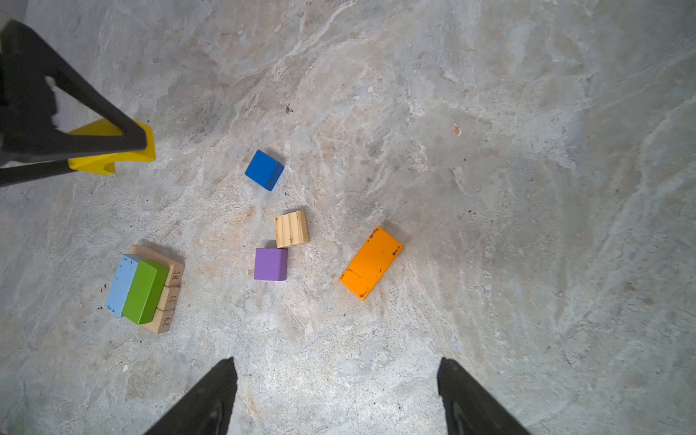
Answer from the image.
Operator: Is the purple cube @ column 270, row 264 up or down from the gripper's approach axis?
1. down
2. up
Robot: 1.
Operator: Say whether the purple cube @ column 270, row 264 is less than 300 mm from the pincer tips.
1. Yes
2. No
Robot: 1.
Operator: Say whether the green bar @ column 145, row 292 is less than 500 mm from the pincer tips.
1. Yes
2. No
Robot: 1.
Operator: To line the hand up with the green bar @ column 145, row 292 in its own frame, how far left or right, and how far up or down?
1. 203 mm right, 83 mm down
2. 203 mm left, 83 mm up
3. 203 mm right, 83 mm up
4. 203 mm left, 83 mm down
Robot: 4.
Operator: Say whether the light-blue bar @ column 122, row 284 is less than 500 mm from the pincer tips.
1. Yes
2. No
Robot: 1.
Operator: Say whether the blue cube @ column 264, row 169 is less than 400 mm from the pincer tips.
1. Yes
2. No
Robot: 1.
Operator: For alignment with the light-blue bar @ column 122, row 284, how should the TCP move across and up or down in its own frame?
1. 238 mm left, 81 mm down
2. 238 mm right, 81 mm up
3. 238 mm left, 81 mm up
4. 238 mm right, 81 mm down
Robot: 1.
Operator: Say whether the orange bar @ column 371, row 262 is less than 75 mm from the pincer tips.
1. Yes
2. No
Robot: 2.
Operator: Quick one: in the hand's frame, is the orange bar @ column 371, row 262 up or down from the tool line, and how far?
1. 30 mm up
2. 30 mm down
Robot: 2.
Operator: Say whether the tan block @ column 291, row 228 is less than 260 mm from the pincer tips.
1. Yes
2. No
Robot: 1.
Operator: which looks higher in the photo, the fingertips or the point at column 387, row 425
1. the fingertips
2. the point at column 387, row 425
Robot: 1.
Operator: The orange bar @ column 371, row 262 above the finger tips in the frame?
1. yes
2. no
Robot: 1.
